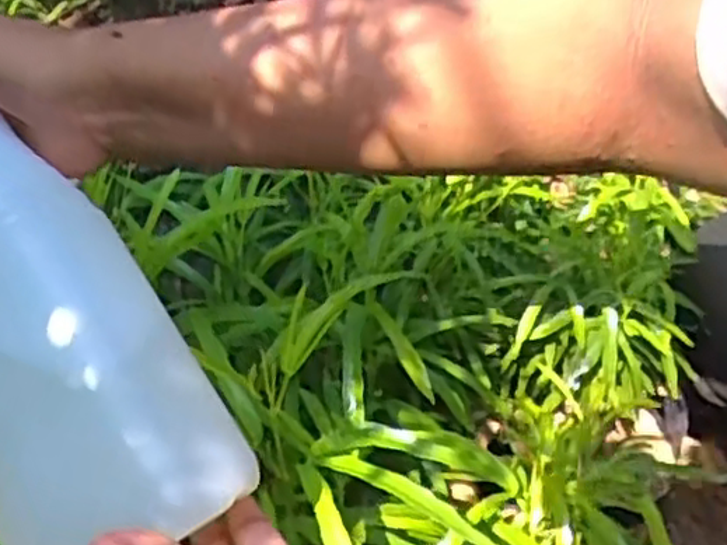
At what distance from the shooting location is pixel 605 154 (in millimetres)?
360

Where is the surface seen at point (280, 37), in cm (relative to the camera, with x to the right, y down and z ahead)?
(-3.2, -9.0, 33.2)

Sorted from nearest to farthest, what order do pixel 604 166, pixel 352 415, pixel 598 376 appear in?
pixel 604 166 → pixel 352 415 → pixel 598 376

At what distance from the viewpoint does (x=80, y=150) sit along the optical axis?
35.1 centimetres

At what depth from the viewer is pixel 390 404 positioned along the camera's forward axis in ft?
1.738

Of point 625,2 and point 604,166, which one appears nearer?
point 625,2

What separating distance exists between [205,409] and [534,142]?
166mm

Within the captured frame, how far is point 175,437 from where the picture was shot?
31.8cm

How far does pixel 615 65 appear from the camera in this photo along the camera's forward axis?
0.333 meters

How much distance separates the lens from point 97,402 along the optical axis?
1.027 ft

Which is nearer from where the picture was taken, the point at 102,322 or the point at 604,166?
the point at 102,322

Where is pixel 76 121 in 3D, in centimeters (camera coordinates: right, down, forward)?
(-11.5, -6.1, 34.2)

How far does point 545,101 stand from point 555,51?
0.019 metres

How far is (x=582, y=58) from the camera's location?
0.331 m

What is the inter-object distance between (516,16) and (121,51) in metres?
0.151

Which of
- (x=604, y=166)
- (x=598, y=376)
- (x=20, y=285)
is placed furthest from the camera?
(x=598, y=376)

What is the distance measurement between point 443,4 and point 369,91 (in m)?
0.044

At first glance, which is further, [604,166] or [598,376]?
[598,376]

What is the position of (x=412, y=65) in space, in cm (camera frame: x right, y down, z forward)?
(1.8, -7.9, 33.1)

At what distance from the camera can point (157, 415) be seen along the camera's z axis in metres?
0.318

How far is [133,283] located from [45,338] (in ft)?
0.141

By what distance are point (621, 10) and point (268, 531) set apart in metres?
0.249

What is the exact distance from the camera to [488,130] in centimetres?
34.3
